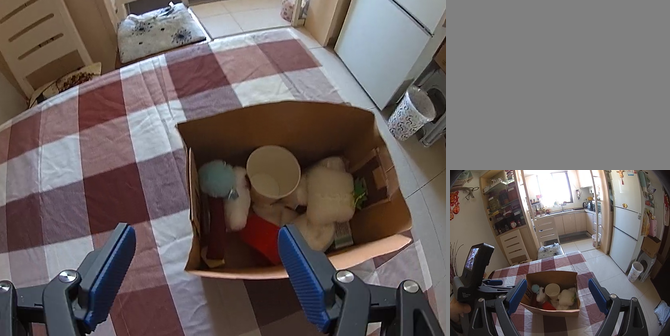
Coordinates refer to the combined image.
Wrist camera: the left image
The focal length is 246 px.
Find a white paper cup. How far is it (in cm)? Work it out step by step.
Pixel: (273, 171)
Edges: (265, 146), (283, 197)
Span in the image = √((283 - 265)² + (197 - 146)²) = 54 px
True span ≈ 7.1 cm
Depth = focal length · true span / span in the image = 246 · 7.1 / 54 = 32.3 cm
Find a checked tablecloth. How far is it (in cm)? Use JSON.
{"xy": [70, 163], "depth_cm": 41.0}
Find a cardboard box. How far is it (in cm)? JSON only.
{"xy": [363, 127], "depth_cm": 24.6}
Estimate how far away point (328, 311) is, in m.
0.061
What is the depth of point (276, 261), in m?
0.274
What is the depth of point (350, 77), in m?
1.379
